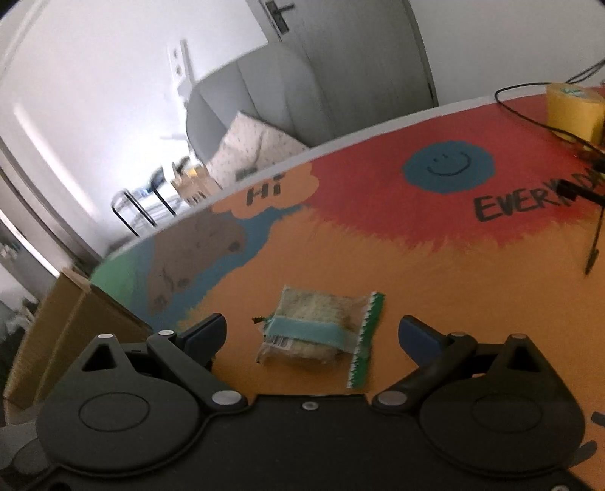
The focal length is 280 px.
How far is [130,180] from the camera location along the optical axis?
1890mm

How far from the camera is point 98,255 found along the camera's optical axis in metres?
2.271

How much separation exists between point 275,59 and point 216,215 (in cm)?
66.8

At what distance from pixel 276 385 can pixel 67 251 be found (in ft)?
10.248

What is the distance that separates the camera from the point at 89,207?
2053mm

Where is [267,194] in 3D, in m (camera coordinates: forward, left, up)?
(0.339, 0.052, 0.066)

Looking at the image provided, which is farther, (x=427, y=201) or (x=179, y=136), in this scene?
(x=179, y=136)

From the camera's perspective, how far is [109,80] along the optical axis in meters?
1.303

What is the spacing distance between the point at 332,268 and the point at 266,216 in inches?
4.71

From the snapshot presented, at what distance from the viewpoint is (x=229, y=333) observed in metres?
0.217

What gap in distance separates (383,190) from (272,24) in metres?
1.594

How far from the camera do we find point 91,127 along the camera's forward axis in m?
1.518

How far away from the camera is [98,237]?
7.536 feet

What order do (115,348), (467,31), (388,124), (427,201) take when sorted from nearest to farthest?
1. (115,348)
2. (427,201)
3. (388,124)
4. (467,31)

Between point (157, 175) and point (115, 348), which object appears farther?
point (157, 175)

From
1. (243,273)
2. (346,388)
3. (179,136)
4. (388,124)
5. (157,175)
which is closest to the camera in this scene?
(346,388)

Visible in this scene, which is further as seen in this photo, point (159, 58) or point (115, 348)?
point (159, 58)

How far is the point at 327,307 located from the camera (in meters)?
0.174

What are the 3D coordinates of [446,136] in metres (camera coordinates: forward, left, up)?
(0.276, -0.154, 0.126)

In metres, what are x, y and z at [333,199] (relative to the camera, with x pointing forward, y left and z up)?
(0.279, -0.023, 0.049)

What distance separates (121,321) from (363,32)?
70.16 inches

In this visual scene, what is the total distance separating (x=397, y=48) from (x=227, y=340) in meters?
1.814

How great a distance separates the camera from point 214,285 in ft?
0.871
